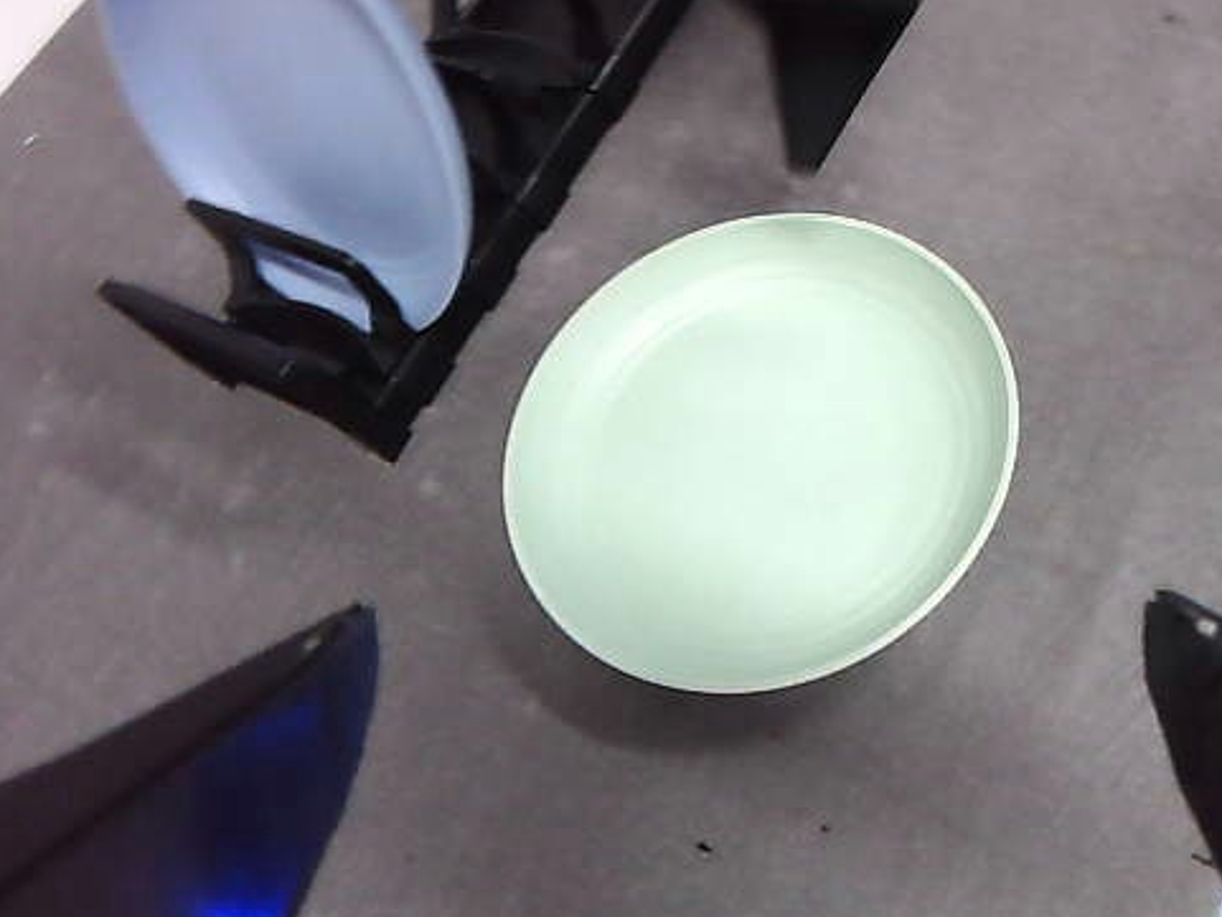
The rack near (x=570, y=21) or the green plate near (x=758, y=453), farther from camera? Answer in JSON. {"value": "rack"}
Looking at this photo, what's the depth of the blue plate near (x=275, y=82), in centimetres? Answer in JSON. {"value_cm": 48.9}
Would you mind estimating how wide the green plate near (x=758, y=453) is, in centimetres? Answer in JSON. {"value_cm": 20.1}
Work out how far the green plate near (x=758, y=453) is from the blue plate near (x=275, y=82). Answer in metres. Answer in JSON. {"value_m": 0.258}
